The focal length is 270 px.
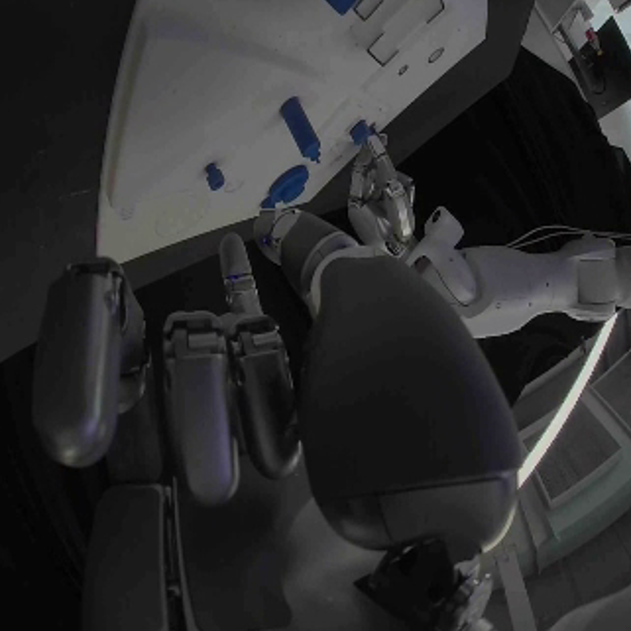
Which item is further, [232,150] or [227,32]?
[232,150]

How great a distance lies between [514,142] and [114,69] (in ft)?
5.144

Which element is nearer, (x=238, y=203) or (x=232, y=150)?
(x=232, y=150)

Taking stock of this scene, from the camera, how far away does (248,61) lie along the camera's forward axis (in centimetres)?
11.6

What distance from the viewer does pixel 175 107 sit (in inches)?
4.36

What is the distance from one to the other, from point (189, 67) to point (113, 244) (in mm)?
164

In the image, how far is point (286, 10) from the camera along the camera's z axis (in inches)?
4.24

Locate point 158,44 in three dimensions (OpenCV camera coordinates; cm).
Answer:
(-6.6, -9.0, 7.5)

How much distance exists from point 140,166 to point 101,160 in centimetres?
3.2

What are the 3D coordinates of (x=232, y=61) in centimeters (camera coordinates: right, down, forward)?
(-4.4, -10.8, 11.0)

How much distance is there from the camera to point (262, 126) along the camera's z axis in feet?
0.585

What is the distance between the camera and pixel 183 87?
104 mm

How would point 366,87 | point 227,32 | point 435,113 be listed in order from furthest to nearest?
point 435,113
point 366,87
point 227,32

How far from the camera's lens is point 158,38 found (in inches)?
2.85

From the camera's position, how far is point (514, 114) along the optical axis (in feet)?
3.197

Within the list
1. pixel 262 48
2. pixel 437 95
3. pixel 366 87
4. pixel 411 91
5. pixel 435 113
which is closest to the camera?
pixel 262 48

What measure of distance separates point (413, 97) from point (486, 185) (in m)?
0.923

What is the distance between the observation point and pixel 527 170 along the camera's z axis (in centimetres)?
104.0

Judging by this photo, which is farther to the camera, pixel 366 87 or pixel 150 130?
pixel 366 87

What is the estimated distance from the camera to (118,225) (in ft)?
0.584

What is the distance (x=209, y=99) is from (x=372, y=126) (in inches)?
10.85

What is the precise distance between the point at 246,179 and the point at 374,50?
0.166m

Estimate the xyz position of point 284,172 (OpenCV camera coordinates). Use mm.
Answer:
(-39, -144, 310)
